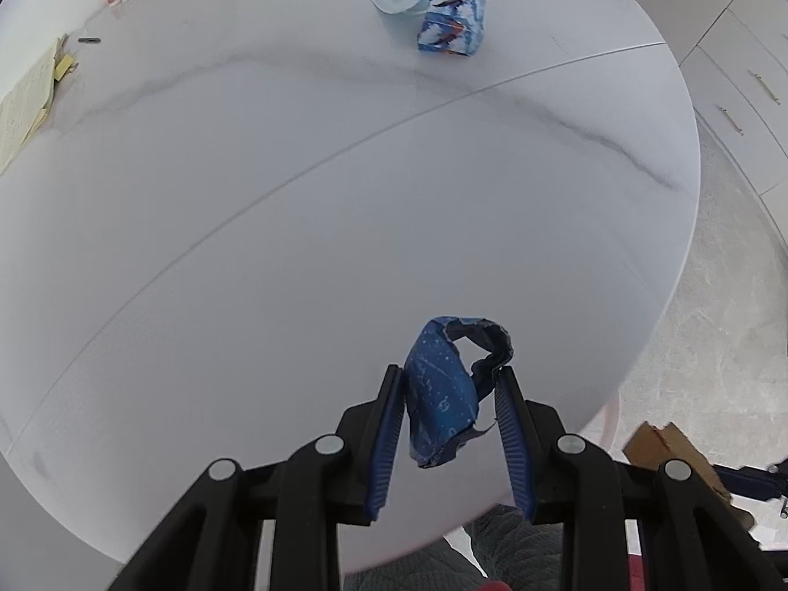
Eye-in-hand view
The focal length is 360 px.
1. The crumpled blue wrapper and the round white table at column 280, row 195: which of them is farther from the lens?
The round white table
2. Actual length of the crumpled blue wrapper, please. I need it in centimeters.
5.4cm
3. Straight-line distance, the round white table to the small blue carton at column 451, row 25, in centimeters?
18.2cm
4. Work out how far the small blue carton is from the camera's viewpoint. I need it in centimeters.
21.9cm
